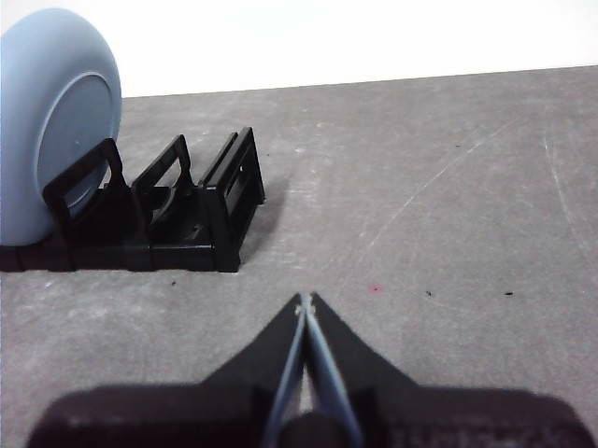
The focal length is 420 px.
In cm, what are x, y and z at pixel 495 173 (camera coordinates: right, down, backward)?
(18.8, -4.9, -42.1)

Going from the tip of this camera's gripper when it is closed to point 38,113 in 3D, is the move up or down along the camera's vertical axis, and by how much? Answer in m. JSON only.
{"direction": "up", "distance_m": 0.100}

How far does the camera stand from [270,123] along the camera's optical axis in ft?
1.997

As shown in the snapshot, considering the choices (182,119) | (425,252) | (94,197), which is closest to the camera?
(425,252)

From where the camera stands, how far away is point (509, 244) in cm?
32.8

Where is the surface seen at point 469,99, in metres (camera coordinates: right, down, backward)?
(0.230, -0.175, -0.597)

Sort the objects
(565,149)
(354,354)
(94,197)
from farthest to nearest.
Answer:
(565,149)
(94,197)
(354,354)

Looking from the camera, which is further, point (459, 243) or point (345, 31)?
point (345, 31)

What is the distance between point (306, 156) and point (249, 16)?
13.45 inches

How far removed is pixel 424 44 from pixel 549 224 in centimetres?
45.2

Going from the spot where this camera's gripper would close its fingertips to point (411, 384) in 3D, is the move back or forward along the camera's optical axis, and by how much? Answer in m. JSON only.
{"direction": "back", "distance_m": 0.052}

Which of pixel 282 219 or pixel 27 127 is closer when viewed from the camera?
pixel 27 127

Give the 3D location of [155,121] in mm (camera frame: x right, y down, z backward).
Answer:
(-237, -159, -663)

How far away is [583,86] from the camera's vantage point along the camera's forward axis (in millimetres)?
592

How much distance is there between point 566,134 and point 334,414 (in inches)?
19.66

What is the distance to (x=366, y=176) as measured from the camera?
0.446 m

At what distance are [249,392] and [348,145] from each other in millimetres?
480

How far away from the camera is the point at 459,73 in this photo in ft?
2.315

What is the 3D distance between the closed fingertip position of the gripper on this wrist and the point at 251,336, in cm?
15.9

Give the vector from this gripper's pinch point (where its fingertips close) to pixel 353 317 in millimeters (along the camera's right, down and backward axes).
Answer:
(32, 38, -150)

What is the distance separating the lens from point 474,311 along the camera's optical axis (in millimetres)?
276

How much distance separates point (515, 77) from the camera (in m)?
0.655

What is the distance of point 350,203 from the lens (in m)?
0.406

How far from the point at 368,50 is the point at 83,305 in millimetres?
587

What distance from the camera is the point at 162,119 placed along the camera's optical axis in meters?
0.668

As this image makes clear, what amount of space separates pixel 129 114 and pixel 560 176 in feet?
2.076

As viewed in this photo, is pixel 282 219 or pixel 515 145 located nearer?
pixel 282 219
